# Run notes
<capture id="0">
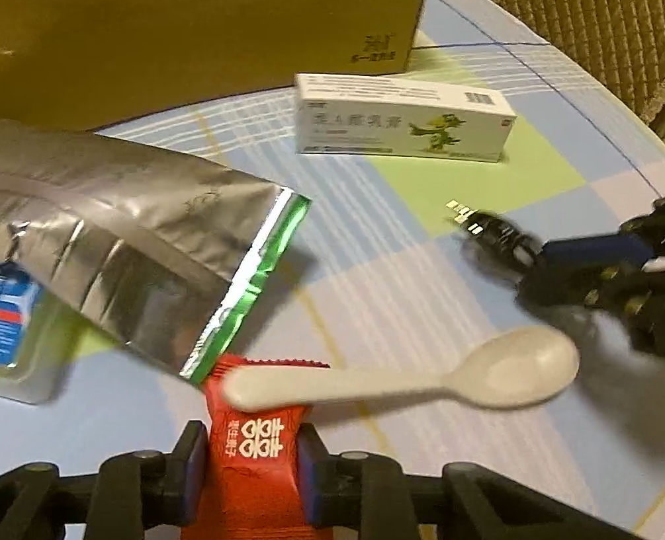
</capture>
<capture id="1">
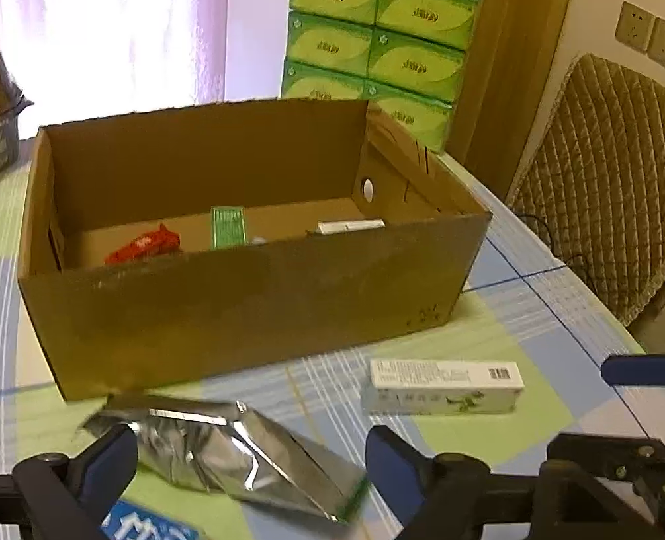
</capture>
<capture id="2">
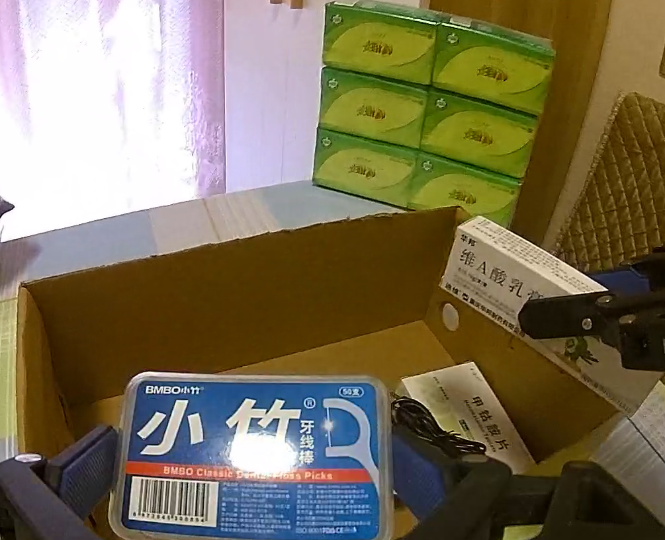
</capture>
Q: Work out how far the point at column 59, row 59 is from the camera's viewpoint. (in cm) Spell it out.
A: One hundred eight centimetres
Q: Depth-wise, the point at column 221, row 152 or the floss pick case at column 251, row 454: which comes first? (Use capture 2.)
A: The floss pick case at column 251, row 454
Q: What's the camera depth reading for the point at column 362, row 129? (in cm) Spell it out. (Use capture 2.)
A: Fifty-nine centimetres
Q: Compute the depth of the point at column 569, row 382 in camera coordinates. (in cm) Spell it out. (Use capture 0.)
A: Twenty centimetres
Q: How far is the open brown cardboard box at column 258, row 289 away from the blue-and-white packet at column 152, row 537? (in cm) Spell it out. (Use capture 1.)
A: Seventeen centimetres
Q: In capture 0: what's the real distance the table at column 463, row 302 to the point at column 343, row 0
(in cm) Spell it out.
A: Nineteen centimetres
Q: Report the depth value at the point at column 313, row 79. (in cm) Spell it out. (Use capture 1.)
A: Seventy-one centimetres
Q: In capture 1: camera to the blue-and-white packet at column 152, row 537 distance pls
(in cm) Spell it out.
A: Twenty-three centimetres
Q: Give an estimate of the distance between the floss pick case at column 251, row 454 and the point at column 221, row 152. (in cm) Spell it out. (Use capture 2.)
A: One hundred forty-five centimetres
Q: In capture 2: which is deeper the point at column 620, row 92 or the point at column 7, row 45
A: The point at column 7, row 45
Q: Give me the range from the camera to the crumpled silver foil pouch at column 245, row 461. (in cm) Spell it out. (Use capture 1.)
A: Twenty-six centimetres
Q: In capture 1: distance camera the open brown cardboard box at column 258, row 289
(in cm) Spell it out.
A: Thirty-two centimetres
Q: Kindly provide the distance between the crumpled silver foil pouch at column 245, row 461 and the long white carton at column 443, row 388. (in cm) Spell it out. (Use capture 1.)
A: Sixteen centimetres
